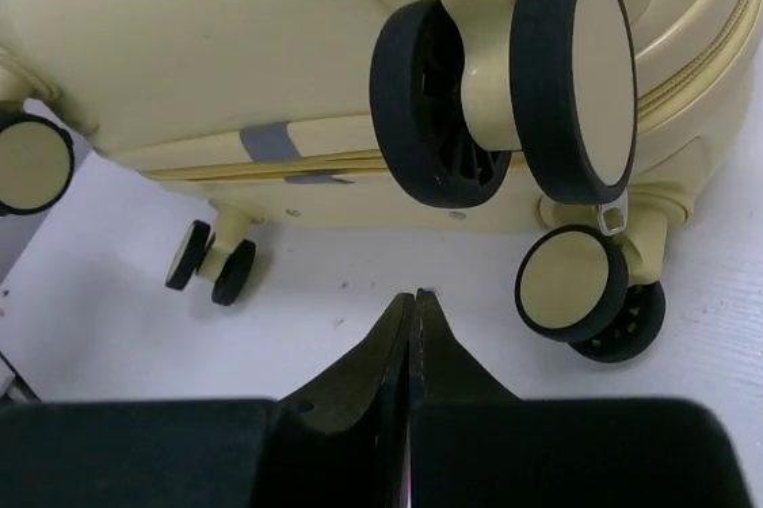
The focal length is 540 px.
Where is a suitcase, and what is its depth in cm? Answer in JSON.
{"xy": [480, 68], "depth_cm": 12.0}
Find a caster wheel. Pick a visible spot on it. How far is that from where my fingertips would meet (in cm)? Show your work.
Where the fingertips would meet: pixel (417, 303), depth ≈ 14.9 cm
Caster wheel: pixel (431, 155), depth ≈ 12.2 cm
Ahead = object depth - fingertip depth = 12.2 - 14.9 = -2.7 cm
Right of the fingertips ≈ 0.4 cm
Down from the fingertips ≈ -3.7 cm
Straight-line distance = sqrt(ahead^2 + right^2 + down^2) = sqrt((-2.7)^2 + 0.4^2 + (-3.7)^2) = 4.6 cm
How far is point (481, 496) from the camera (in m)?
0.03
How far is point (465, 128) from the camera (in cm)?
13.0
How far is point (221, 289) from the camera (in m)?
0.40
